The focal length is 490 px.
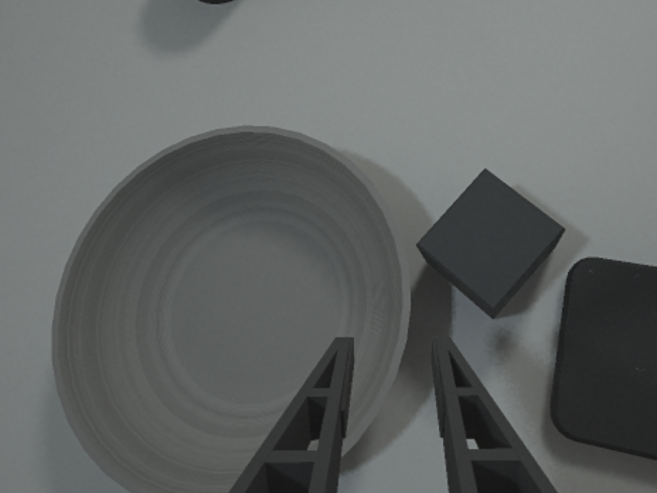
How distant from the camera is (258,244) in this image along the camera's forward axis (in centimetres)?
23.8

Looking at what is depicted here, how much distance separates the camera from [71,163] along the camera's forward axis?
0.289 m

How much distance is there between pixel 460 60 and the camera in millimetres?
231

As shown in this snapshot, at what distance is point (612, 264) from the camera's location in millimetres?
182

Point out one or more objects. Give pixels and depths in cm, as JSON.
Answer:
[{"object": "block", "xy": [490, 242], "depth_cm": 17.5}, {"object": "bowl", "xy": [223, 308], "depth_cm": 23.6}]

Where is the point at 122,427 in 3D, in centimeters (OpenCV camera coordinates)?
(-8.1, 7.3, 21.7)

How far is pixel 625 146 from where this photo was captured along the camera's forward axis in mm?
198

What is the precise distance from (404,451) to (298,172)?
0.415ft

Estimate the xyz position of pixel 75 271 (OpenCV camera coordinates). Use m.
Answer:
(-0.106, 0.010, 0.232)

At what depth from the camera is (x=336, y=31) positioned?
257mm

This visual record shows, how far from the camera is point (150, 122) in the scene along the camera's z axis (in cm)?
27.9

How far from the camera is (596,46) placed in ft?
0.694

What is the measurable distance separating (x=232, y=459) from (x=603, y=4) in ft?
0.855
